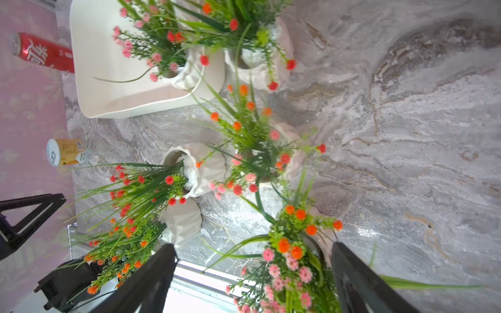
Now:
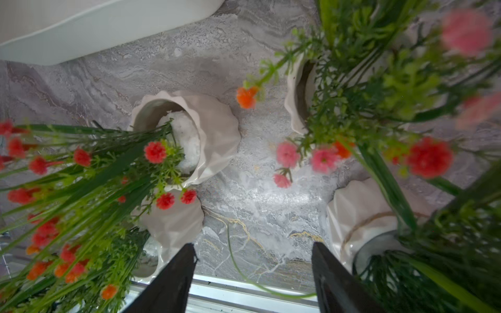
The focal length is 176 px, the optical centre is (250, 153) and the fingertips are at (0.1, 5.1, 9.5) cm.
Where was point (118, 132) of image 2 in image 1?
[155, 166]
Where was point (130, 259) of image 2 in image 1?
[154, 233]
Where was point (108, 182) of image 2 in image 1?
[149, 191]
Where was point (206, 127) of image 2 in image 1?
[199, 166]
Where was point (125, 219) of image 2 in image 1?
[154, 210]
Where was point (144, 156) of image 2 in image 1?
[164, 181]
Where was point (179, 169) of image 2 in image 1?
[184, 187]
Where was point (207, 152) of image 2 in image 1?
[199, 179]
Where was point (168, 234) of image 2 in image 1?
[176, 226]
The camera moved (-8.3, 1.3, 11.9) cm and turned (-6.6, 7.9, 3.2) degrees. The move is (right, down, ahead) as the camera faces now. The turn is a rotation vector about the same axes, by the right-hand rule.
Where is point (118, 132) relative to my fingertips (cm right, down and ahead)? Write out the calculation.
In image 1: (155, 166)
Lens distortion: small, but non-square pixels can throw off triangulation
Estimated depth ≈ 13.9 cm
Right of the camera ≈ -10.5 cm
Down from the camera ≈ -1.5 cm
From the fingertips = (right, down, depth) − fingertips = (-10.5, -1.5, 13.9) − (0.1, 5.1, 9.5) = (-10.6, -6.6, 4.4) cm
Is that point where the fingertips would close? no
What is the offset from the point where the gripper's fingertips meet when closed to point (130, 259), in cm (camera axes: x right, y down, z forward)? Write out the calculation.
In image 1: (154, 233)
Lens distortion: small
Without the rotation = (154, 233) rotated by (6.6, -7.9, -3.2) degrees = (130, 221)
Shift in y = 221 − 259 = -38 px
Pixels from centre = 221 − 153 = 68 px
Depth = (focal length × move down − pixels from centre × move ahead) / shift = (176 × 1.3 − 68 × 11.9) / (-38) = (228.8 − 809.2) / (-38) = -580.4 / (-38) = 15.3 cm
Right of the camera ≈ -10.5 cm
Down from the camera ≈ 8.6 cm
From the fingertips = (right, down, depth) − fingertips = (-10.5, 8.6, 15.3) − (0.1, 5.1, 9.5) = (-10.6, 3.5, 5.8) cm
Is that point where the fingertips would close? no
